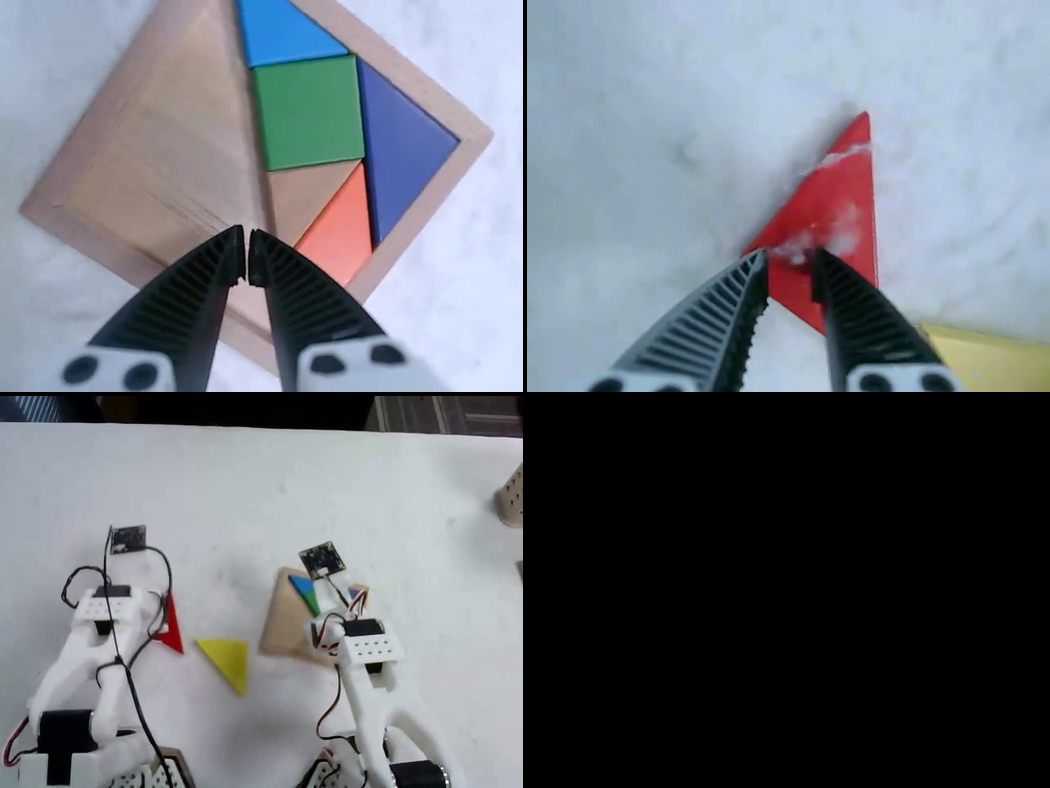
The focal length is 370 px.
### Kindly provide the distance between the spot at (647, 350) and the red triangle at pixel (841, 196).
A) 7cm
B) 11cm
A

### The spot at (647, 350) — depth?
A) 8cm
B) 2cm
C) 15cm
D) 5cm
A

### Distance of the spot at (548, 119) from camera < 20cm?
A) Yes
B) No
A

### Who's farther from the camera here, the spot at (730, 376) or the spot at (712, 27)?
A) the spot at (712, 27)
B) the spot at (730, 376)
A

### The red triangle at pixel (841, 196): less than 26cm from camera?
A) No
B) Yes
B

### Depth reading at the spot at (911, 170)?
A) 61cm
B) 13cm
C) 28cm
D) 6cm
B

